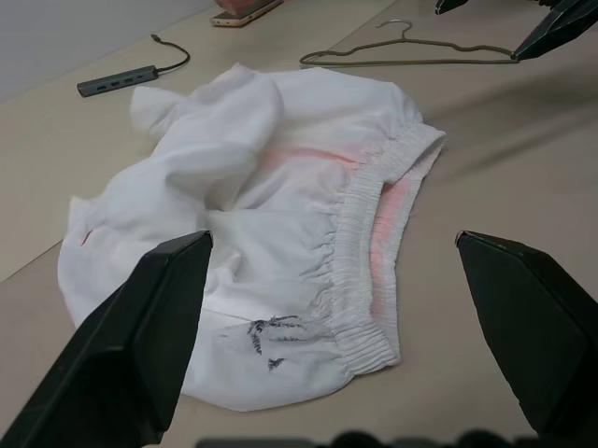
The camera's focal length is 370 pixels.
How far off is the surface at x=96, y=182 from the surface at x=177, y=176? I need it in centimeters. Digits only.
15.2
From the camera, how far is the surface at x=205, y=377? I need it in centimeters. Digits only.
19.0
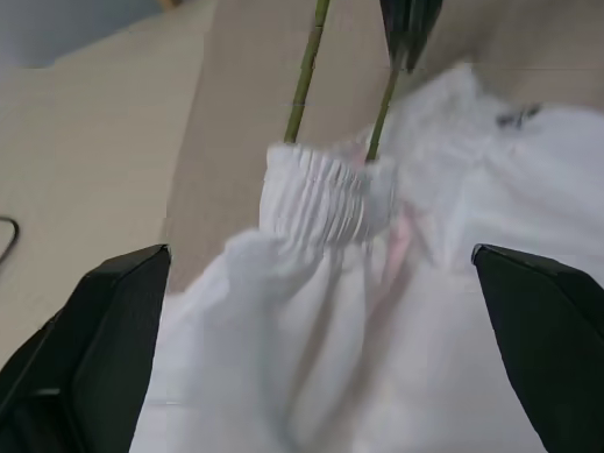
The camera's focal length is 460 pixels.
How far off is the surface at x=220, y=104 from the surface at x=464, y=196? I need it in centimeters. Digits only.
27.7
From the camera, how far is the surface at x=328, y=108? I need it in centimeters. Digits only.
39.1
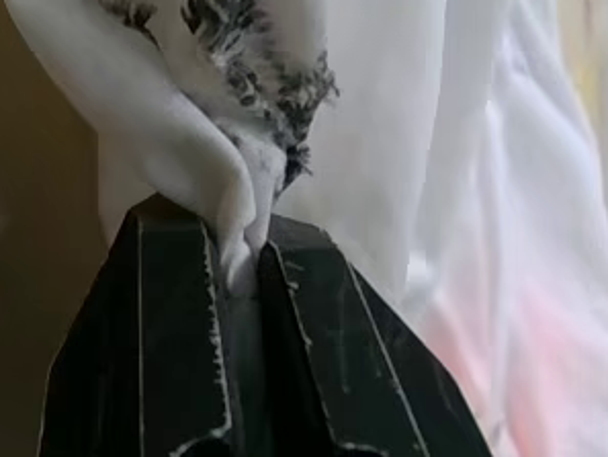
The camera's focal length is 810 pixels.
How far off is the surface at x=334, y=400 from the surface at x=336, y=205? I need it in centimeters. Digits only.
4.3
From the camera, how far is the surface at x=400, y=238? I need it in centimeters. Digits only.
11.8
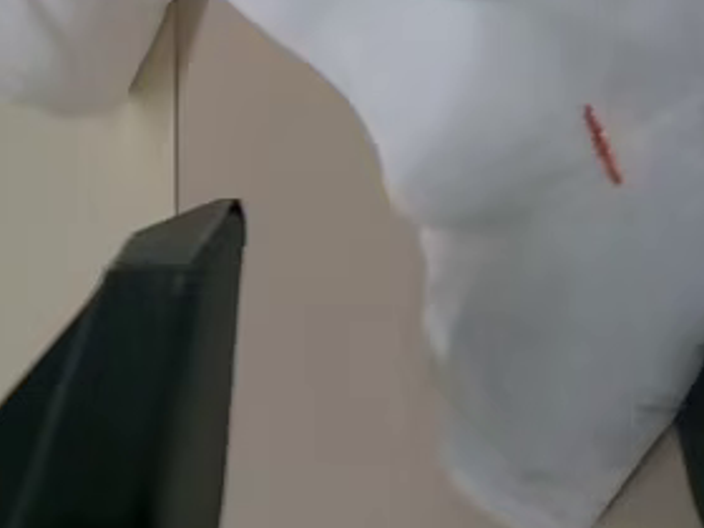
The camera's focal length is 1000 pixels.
How far off is the surface at x=619, y=194 from the surface at x=529, y=375? I need it in centimeters. Digits only.
2.2
From the camera, how far is the surface at x=189, y=313? I need it in centimeters. Digits only.
7.2
